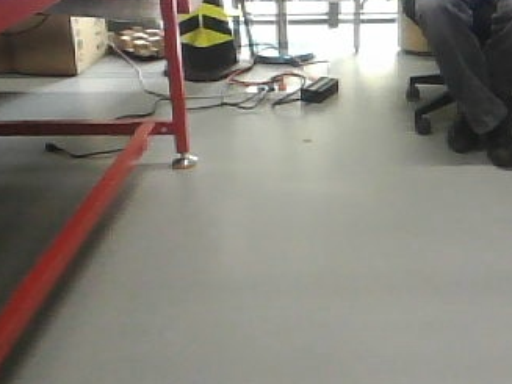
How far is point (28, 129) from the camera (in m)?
2.405
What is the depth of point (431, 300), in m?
1.731
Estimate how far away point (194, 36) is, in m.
3.332
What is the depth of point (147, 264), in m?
1.927
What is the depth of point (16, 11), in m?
1.249
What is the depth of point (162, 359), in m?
1.561
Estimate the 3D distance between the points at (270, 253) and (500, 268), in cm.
56.4
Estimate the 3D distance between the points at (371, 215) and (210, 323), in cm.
63.3
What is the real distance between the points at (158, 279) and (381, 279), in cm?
52.9
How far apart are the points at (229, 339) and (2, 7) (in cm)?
77.9
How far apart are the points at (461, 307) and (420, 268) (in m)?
0.193
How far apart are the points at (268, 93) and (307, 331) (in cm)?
152.8
